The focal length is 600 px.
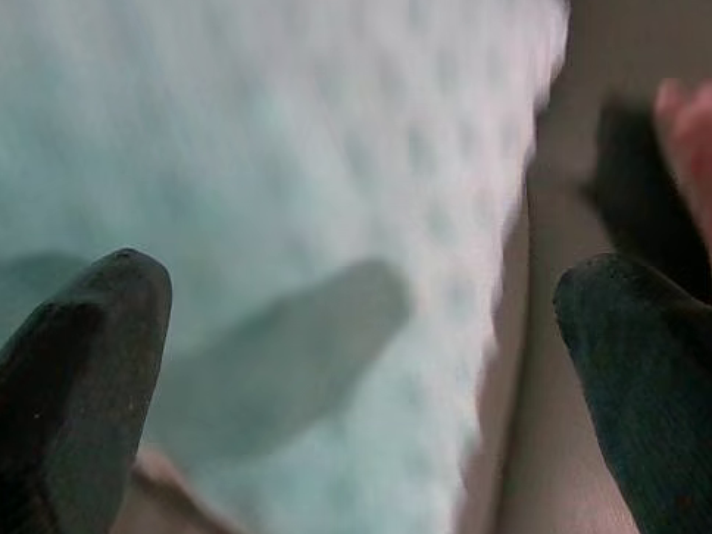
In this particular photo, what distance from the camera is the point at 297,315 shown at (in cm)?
16.3

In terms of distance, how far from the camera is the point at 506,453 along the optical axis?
0.21 m

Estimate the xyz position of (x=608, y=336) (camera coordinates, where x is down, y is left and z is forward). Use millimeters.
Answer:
(10, -38, 93)

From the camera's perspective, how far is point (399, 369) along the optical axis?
18.6cm

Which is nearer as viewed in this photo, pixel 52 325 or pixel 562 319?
pixel 52 325

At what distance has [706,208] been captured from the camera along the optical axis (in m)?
0.28

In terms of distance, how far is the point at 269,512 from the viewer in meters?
0.18

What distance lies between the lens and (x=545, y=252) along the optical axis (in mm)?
245

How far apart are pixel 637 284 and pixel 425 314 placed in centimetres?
10.2

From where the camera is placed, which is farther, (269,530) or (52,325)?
(269,530)

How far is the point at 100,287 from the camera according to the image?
82mm

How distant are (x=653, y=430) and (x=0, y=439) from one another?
7.9 cm

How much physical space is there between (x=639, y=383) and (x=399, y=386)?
107 millimetres

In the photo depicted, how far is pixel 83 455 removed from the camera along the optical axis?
6.9cm

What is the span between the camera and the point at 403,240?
0.597 feet

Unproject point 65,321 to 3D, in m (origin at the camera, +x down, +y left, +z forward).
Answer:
(0.007, 0.037, 0.073)

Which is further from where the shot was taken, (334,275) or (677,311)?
(334,275)

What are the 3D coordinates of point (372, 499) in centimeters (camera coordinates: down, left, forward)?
(7.1, -0.5, 18.7)

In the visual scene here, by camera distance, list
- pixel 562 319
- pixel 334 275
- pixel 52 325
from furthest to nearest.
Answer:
pixel 334 275 → pixel 562 319 → pixel 52 325

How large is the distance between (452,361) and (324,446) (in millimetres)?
51

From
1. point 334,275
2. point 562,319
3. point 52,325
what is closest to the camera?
point 52,325

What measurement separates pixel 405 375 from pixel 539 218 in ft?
0.33
